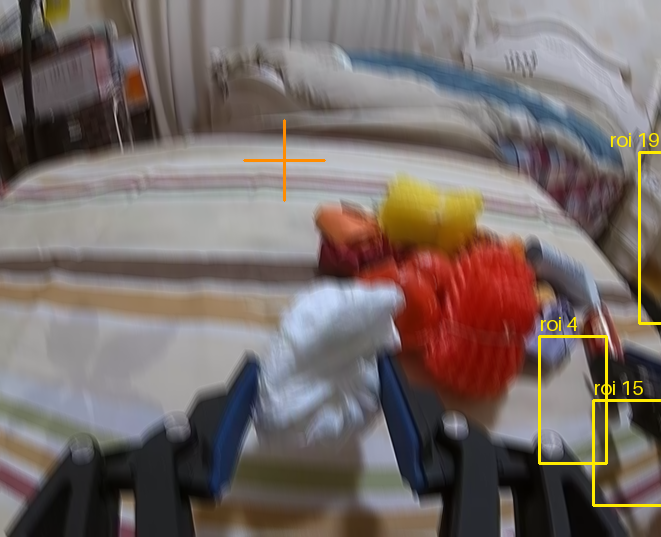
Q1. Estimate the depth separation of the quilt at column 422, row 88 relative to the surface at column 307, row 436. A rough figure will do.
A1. About 48 centimetres.

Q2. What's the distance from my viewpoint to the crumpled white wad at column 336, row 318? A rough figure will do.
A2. About 11 centimetres.

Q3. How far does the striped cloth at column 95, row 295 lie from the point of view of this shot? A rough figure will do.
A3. About 19 centimetres.

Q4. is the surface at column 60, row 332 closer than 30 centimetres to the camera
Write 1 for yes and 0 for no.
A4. 1

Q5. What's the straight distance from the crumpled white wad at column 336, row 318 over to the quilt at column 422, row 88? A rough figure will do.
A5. About 62 centimetres.

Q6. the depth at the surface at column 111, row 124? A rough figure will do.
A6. About 82 centimetres.

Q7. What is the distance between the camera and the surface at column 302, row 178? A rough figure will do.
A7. About 33 centimetres.

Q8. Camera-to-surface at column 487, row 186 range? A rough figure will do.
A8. About 36 centimetres.

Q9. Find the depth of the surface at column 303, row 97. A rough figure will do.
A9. About 69 centimetres.

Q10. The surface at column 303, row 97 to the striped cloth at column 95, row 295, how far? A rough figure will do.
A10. About 66 centimetres.

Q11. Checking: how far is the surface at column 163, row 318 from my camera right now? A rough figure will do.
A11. About 18 centimetres.

